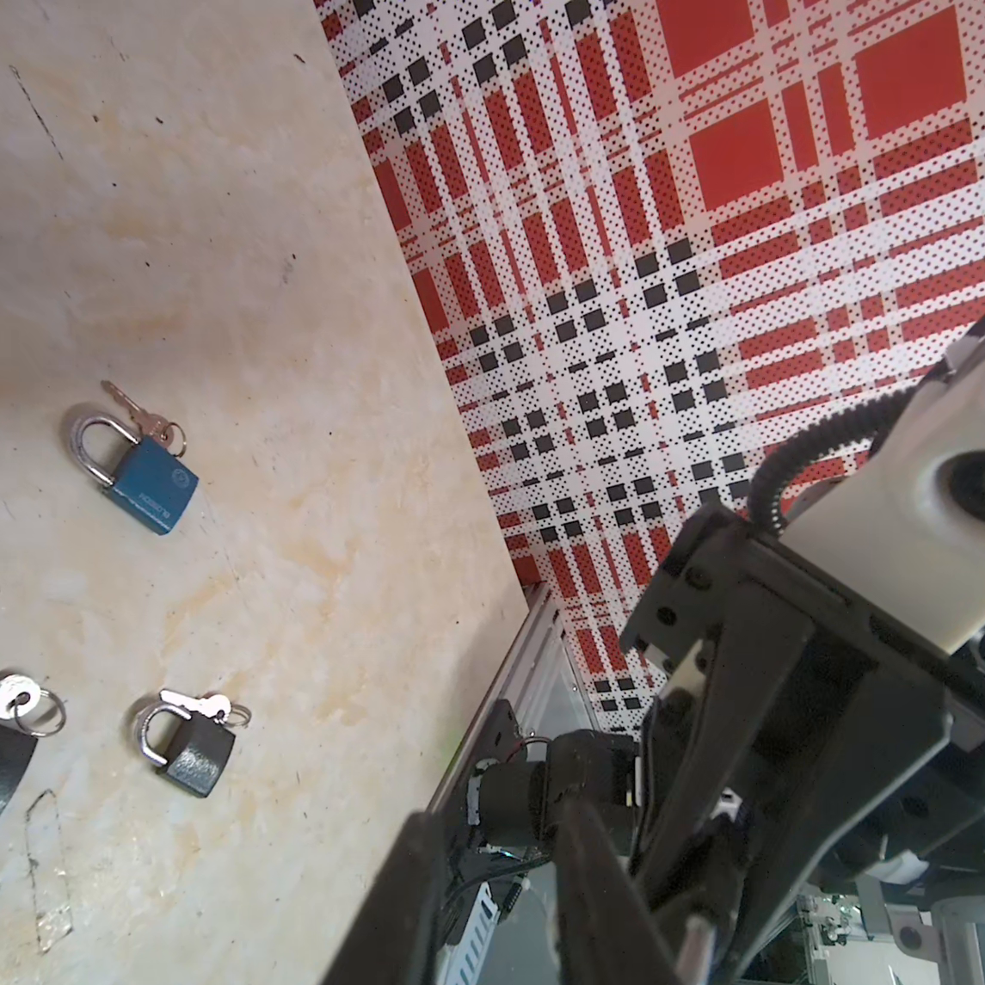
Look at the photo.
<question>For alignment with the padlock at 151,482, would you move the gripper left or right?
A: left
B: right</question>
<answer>A: left</answer>
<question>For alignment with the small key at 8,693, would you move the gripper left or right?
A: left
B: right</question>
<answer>A: left</answer>
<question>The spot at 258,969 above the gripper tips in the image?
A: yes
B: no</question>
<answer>B: no</answer>
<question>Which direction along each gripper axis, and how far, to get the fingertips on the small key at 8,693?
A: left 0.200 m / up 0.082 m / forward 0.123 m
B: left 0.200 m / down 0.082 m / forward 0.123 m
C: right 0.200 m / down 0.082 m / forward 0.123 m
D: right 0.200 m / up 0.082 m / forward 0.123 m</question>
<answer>B: left 0.200 m / down 0.082 m / forward 0.123 m</answer>
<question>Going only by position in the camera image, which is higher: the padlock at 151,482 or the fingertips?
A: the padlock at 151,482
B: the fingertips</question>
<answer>A: the padlock at 151,482</answer>
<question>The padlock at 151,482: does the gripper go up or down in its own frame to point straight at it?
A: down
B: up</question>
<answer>A: down</answer>
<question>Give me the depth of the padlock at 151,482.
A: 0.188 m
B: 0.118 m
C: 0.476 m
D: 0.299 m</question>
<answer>D: 0.299 m</answer>
